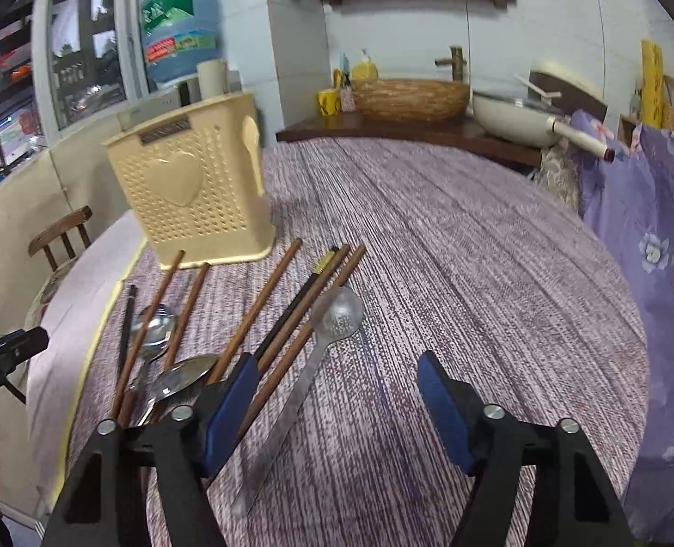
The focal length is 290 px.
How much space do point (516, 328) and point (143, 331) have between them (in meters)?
0.279

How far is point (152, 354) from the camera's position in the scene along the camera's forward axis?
0.592 ft

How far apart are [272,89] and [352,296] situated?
34.53 inches

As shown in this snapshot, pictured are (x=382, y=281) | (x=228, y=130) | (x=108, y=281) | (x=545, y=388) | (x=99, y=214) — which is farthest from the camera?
(x=99, y=214)

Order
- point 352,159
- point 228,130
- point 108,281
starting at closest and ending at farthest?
1. point 228,130
2. point 108,281
3. point 352,159

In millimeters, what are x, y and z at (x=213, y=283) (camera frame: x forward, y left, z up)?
(245, 113, -9)

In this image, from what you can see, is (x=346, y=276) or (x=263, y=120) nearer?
(x=346, y=276)

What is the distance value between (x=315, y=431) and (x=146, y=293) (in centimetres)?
22.0

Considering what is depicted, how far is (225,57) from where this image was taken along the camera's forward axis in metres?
0.738

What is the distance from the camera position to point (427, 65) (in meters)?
0.853

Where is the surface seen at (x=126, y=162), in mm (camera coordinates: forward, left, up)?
(187, 186, 100)

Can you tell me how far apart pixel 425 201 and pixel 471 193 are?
7.9 centimetres

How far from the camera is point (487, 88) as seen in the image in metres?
0.812

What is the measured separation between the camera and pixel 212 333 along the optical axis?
0.199 meters

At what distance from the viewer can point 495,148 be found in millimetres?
593

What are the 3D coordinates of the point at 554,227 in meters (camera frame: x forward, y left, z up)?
(0.277, -0.271, 0.060)

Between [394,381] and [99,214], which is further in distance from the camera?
[99,214]

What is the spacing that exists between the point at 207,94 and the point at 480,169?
740 mm

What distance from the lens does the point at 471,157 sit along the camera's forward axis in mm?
474

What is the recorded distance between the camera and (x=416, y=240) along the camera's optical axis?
10.63 inches

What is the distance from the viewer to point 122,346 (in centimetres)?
19.0

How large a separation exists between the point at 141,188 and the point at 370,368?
24.4cm
